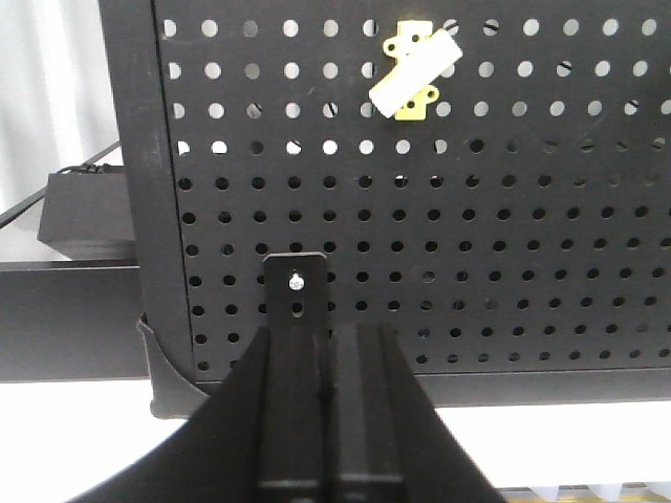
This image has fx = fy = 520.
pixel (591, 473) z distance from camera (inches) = 10.3
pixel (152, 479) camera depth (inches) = 2.4
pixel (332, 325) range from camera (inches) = 10.0
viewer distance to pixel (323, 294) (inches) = 9.7
